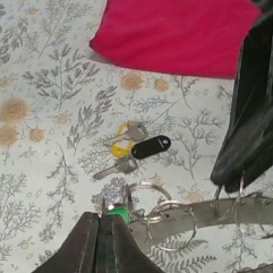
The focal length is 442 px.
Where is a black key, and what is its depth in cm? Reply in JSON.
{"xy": [152, 146], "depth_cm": 52.0}
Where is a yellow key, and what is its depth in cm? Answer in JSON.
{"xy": [122, 146], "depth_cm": 52.9}
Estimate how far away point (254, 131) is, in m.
0.174
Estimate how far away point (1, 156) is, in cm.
54.1
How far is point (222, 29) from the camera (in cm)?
59.3
